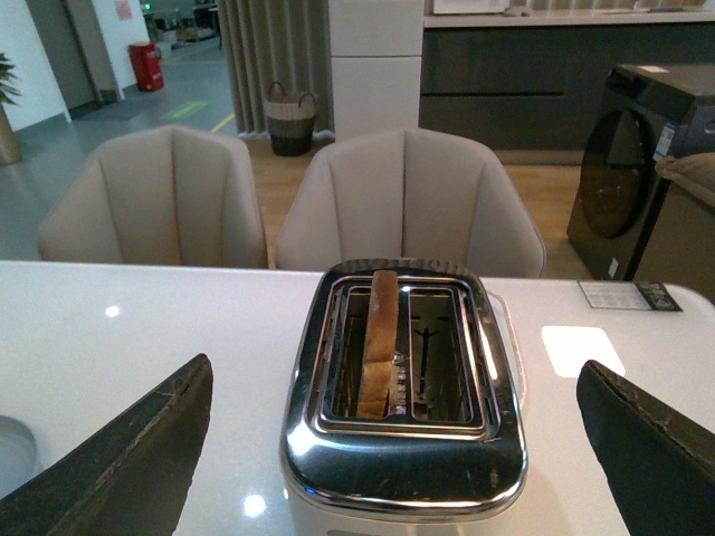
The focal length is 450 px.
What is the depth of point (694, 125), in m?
1.452
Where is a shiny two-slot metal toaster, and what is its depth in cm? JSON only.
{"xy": [436, 466], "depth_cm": 25.1}
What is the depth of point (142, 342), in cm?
63.3
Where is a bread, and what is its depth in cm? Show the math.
Position in the image: (381, 335)
Opposite edges: (364, 342), (394, 346)
Apparent span = √((394 − 364)² + (346 − 342)²) = 30 px
True span ≈ 2.0 cm
Depth = focal length × true span / apparent span = 450 × 2.0 / 30 = 30.0 cm
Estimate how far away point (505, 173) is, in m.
0.859
